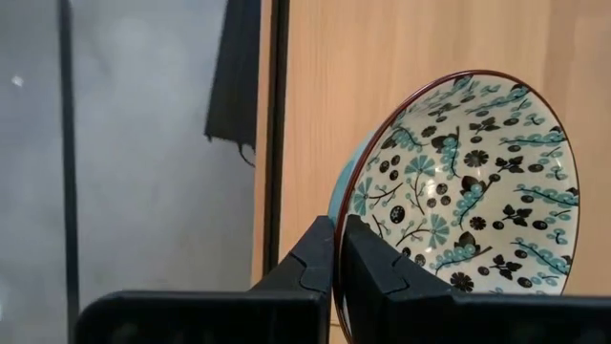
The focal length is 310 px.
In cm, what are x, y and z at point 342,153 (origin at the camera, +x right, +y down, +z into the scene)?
(2.9, -1.8, 26.4)

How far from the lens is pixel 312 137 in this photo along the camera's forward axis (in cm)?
26.6

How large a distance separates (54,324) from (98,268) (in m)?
0.383

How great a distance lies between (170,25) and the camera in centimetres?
118.8

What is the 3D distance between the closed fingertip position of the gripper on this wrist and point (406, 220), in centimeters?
6.2

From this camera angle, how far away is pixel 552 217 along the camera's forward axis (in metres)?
0.147

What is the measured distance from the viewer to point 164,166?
124.1cm

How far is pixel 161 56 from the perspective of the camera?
120.6 cm

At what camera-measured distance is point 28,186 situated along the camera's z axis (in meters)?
1.379

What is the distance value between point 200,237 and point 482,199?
47.64 inches

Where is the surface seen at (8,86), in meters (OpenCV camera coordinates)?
(-1.334, -0.393, 1.361)

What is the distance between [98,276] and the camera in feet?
4.399

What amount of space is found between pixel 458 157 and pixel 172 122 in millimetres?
1244

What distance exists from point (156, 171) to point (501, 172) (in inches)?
51.50

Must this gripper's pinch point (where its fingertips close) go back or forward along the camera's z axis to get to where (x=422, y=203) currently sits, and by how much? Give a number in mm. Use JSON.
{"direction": "forward", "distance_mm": 50}

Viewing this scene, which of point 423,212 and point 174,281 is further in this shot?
point 174,281

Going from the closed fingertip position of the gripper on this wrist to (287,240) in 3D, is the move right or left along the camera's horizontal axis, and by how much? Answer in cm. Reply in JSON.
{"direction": "left", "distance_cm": 2.8}

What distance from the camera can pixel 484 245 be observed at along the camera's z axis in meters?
0.160

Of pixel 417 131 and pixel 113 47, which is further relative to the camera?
pixel 113 47

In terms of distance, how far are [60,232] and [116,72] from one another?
0.759 m

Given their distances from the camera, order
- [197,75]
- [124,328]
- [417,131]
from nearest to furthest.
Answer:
[124,328] → [417,131] → [197,75]

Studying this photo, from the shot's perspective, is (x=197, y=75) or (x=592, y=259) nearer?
(x=592, y=259)

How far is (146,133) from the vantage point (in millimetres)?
1245

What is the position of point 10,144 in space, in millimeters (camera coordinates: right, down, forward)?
(-1349, -137, 1384)

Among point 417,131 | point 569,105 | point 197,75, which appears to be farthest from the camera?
point 197,75

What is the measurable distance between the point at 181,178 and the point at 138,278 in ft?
1.588

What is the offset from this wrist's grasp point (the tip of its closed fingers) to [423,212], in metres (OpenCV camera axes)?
(0.050, 0.000, 0.051)
